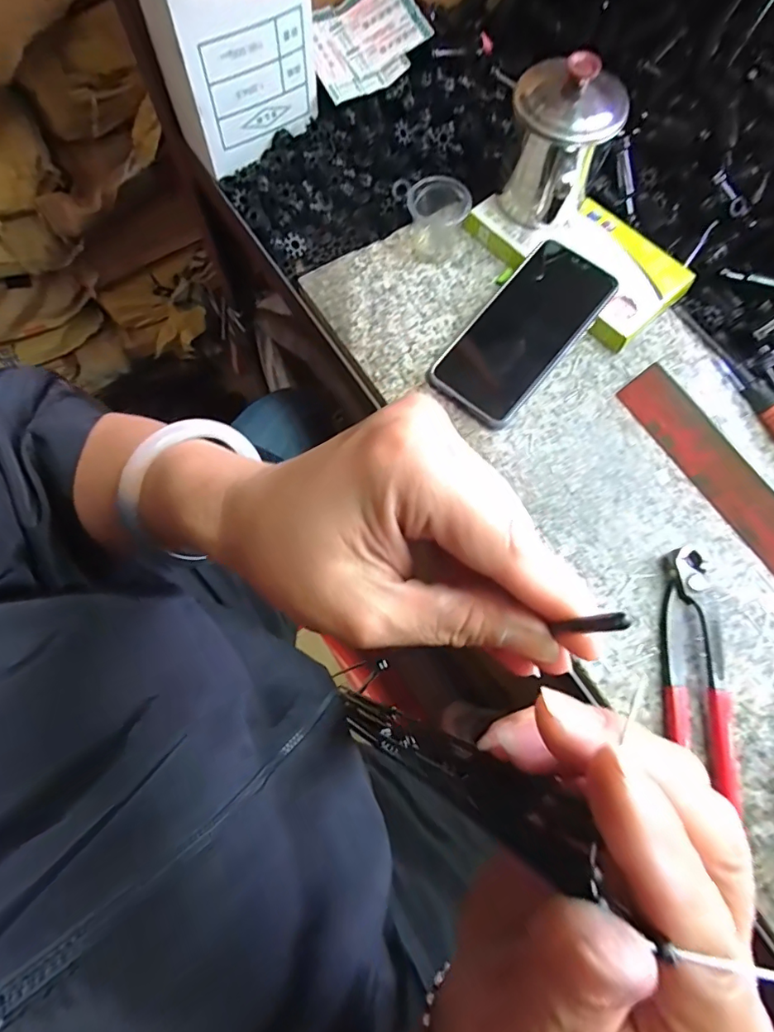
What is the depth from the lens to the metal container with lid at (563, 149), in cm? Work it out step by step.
Edge pixels: (597, 56), (506, 216)
Real size parallel to the image plane ~ 14.3 cm
Size in the image = sqrt((597 - 506)**2 + (216 - 56)**2) = 184 px
Focal length ~ 490 px
Distance = focal length * real size / size in the image = 490 * 14.3 / 184 = 38.1 cm
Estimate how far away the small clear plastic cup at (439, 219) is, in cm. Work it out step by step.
Edge pixels: (438, 175), (438, 262)
Real size parallel to the image plane ~ 7.4 cm
Size in the image = 262 - 175 = 87 px
Distance = focal length * real size / size in the image = 490 * 7.4 / 87 = 41.7 cm
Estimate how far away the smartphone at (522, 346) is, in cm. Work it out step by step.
Edge pixels: (586, 259), (458, 406)
Real size parallel to the image plane ~ 15.3 cm
Size in the image = sqrt((586 - 458)**2 + (406 - 259)**2) = 195 px
Distance = focal length * real size / size in the image = 490 * 15.3 / 195 = 38.4 cm
